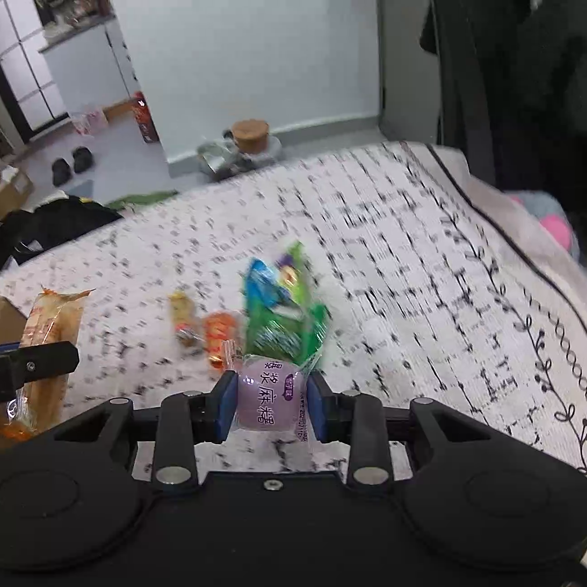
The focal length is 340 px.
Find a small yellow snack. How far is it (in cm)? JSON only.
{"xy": [183, 318], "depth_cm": 26.8}
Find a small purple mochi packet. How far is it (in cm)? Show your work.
Location: (266, 399)
Endpoints: (261, 430), (271, 357)
Apparent size = sqrt((271 - 261)^2 + (430 - 357)^2) = 74 px
Actual size ≈ 2.9 cm
Distance from the camera = focal length * actual size / apparent size = 340 * 2.9 / 74 = 13.3 cm
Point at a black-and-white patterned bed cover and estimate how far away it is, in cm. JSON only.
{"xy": [421, 280], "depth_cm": 26.3}
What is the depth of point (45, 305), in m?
0.178
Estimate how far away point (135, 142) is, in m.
1.595
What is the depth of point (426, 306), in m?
0.250
